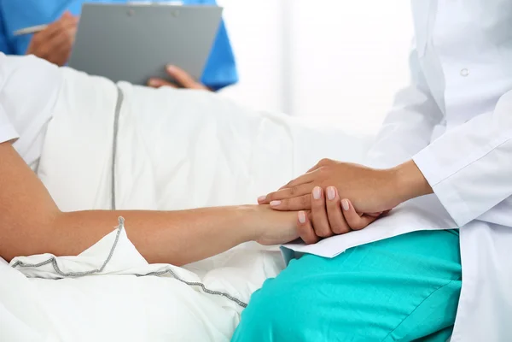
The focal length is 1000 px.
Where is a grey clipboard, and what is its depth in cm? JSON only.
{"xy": [143, 39], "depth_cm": 161.4}
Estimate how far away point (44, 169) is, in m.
1.289
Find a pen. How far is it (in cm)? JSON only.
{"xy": [30, 30], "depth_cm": 166.7}
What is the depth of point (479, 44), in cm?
123.0
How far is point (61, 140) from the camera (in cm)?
130.5
